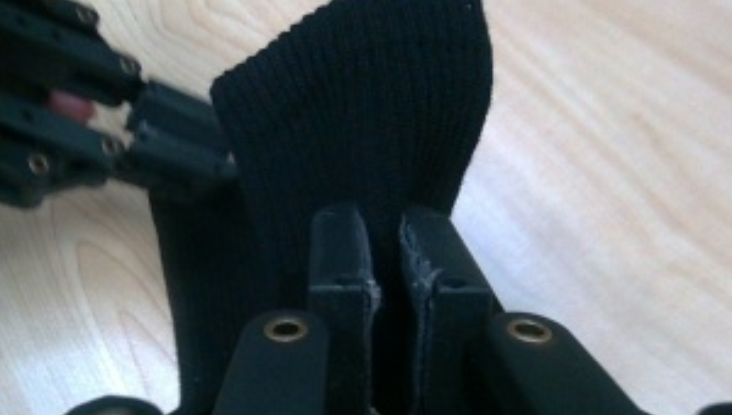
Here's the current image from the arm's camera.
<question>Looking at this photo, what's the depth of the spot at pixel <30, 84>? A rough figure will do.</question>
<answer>Approximately 171 millimeters.</answer>
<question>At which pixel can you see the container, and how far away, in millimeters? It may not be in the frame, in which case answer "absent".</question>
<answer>absent</answer>
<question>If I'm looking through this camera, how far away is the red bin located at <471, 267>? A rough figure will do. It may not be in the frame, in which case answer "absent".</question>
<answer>absent</answer>
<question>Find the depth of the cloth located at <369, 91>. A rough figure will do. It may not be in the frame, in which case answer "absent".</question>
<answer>Approximately 101 millimeters.</answer>
